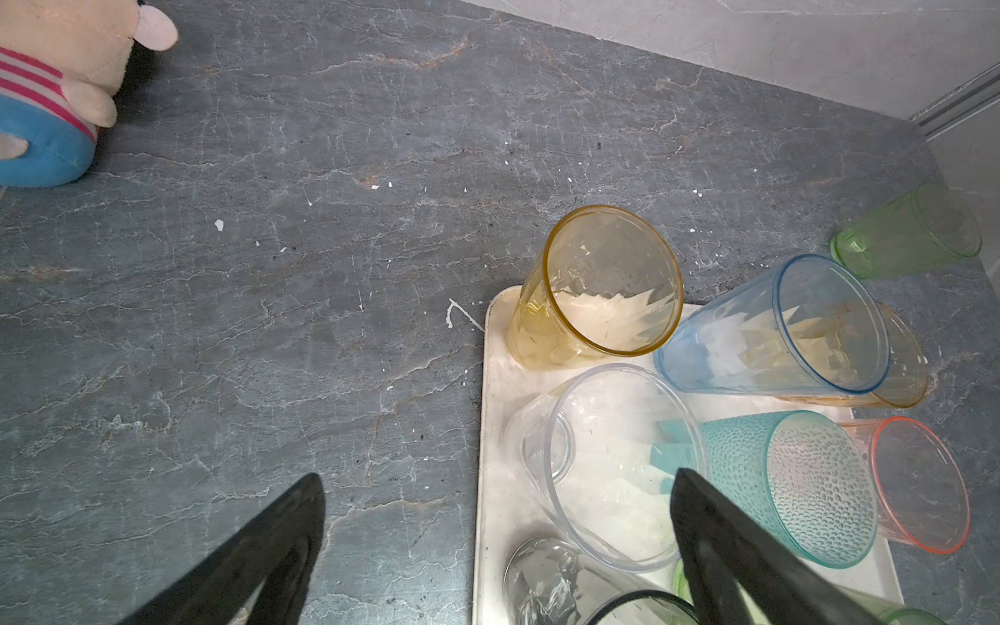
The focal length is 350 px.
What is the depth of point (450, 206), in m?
0.345
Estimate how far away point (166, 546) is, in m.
0.226
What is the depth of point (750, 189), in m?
0.446
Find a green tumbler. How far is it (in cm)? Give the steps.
Location: (914, 235)
Opposite edges: (893, 200), (913, 272)
Size in pixels = √((913 − 893)² + (272 − 200)²) = 75 px
True size ≈ 7.8 cm
Distance = focal length × true size / size in pixels = 350 × 7.8 / 75 = 36.4 cm
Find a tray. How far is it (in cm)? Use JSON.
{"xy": [512, 519], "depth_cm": 27.0}
